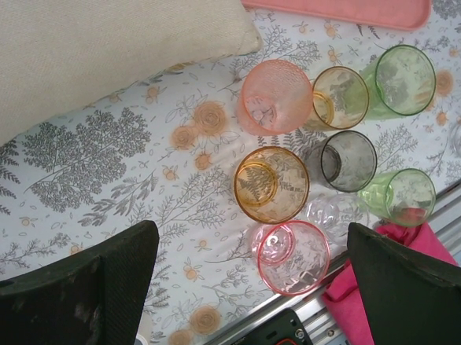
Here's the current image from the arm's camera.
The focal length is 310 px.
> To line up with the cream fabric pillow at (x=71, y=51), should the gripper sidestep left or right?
Left.
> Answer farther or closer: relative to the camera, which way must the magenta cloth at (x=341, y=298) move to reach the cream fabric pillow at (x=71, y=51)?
Closer.
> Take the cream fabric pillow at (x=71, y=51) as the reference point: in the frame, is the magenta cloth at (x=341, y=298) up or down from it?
Down.
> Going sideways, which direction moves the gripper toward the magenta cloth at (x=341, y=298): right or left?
Right.
